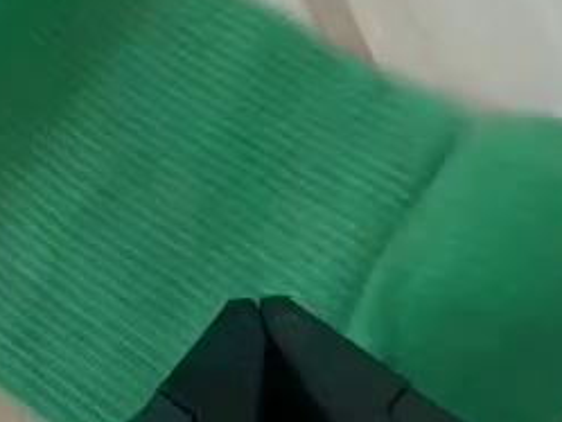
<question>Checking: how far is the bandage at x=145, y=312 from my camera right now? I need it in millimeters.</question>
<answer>150 mm</answer>
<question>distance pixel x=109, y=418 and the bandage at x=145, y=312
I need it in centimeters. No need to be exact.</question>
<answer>2 cm</answer>
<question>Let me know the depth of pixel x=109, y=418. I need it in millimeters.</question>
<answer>146 mm</answer>
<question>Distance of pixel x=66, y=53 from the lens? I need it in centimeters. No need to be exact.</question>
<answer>16 cm</answer>
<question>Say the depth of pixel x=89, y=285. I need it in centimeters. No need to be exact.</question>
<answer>15 cm</answer>
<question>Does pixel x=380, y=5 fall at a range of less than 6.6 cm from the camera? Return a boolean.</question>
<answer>False</answer>
